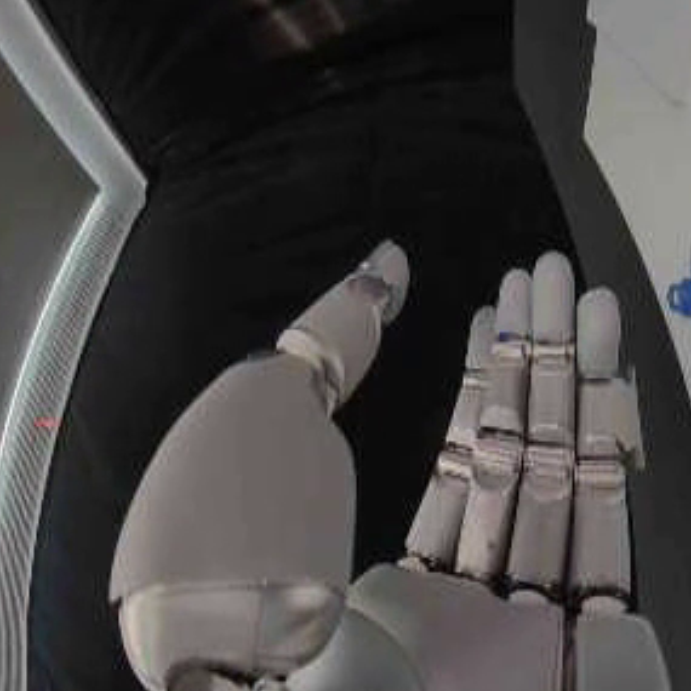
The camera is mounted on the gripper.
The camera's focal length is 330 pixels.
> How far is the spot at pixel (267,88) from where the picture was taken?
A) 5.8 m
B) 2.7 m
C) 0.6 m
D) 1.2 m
D)
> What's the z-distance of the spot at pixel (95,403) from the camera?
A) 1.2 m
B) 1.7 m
A)
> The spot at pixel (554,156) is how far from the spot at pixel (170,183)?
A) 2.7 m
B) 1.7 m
B)
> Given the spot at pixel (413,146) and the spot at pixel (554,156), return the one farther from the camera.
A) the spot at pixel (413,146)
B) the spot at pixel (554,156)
A)
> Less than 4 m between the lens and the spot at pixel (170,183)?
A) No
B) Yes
B)
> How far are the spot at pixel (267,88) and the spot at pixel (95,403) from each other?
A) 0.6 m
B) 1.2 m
B)
